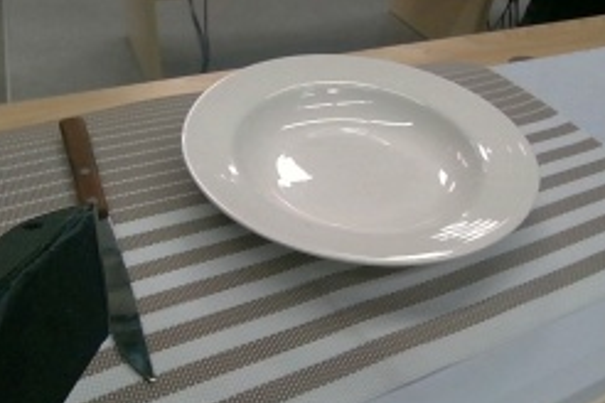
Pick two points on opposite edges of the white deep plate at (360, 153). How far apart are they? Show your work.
Real size ~ 20.6 cm
Edges: (182, 131), (536, 190)
Size in pixels = sqrt((536 - 182)**2 + (190 - 131)**2) = 359 px
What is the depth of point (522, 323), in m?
0.27
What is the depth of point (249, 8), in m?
2.34
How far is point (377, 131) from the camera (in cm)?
37.7
